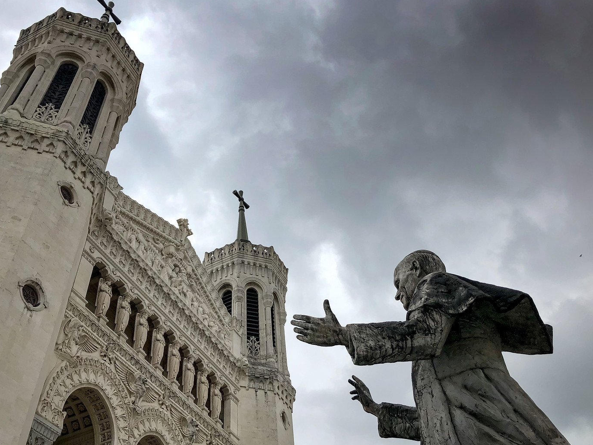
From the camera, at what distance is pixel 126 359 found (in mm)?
14520

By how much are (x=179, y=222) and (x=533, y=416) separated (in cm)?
1987

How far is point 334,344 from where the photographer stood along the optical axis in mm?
3273

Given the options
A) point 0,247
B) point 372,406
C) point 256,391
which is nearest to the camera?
point 372,406

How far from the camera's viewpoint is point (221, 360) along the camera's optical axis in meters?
20.6

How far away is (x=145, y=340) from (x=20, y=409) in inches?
263

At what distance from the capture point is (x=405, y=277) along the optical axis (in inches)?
161

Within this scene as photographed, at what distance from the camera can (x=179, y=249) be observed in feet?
68.5

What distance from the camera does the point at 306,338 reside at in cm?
319

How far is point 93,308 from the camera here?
1535 cm

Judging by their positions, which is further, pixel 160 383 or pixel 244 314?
pixel 244 314

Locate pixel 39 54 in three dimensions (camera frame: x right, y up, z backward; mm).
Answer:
(-7714, 5045, -16961)

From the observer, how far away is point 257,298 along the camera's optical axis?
26391mm

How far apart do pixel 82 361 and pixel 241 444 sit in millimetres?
8670

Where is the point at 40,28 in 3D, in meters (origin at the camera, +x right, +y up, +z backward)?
(-8.22, 6.23, -18.15)

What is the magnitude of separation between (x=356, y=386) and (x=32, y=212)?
32.3ft

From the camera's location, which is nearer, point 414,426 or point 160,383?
point 414,426

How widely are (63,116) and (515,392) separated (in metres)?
14.8

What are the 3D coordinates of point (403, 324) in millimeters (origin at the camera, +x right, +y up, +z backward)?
(625, -596, -3292)

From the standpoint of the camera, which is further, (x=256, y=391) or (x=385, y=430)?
(x=256, y=391)

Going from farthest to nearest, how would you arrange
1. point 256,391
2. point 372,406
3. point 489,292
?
point 256,391
point 372,406
point 489,292

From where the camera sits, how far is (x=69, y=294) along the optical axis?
41.7ft

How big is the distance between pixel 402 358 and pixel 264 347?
69.8 ft
